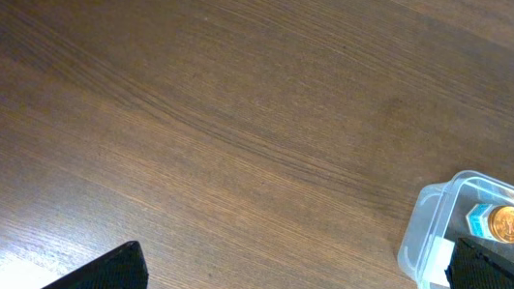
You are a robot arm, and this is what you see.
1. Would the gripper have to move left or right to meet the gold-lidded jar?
right
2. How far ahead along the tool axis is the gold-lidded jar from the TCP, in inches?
7.9 inches
